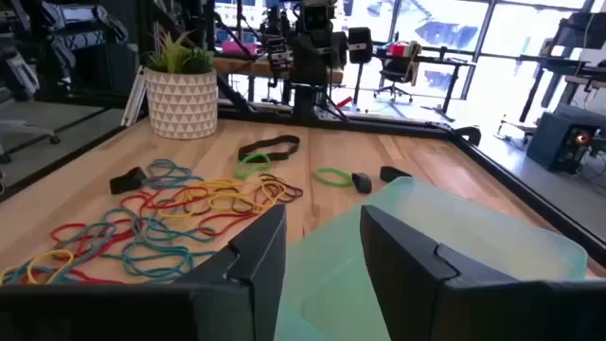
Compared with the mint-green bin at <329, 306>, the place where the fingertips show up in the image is higher.
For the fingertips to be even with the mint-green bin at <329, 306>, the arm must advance 11.9 cm.
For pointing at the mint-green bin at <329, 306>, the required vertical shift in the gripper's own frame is down.
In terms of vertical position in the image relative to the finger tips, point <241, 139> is further up.
